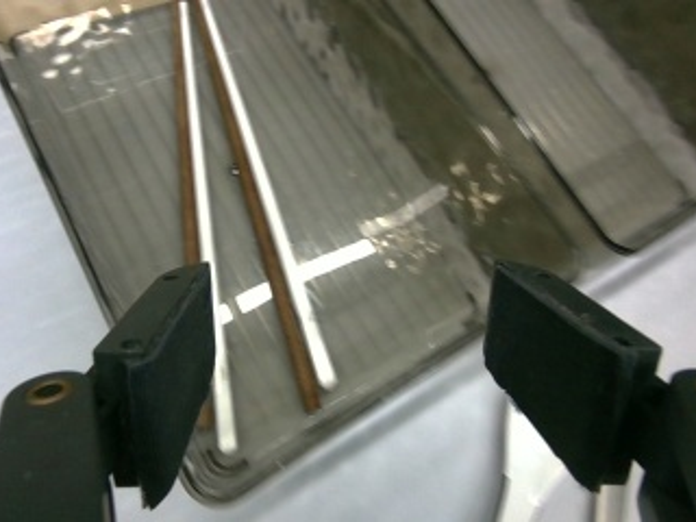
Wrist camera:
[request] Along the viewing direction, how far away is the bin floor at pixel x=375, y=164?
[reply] Around 26.1 cm.
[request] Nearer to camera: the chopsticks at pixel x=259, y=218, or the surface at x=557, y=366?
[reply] The surface at x=557, y=366 is closer.
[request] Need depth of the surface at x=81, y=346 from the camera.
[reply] It's 19.8 cm away.
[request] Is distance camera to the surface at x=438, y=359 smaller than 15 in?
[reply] Yep
